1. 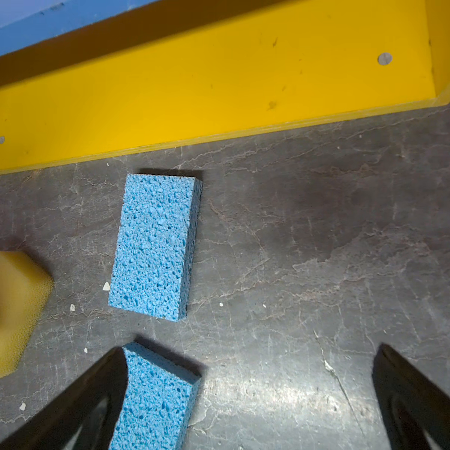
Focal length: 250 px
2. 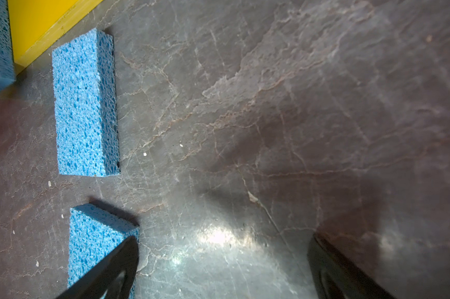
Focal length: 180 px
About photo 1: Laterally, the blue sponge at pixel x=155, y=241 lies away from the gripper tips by 79 mm to the left.
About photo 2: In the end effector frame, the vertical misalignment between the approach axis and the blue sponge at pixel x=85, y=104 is 50 mm up.
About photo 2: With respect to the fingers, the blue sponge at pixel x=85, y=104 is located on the left.
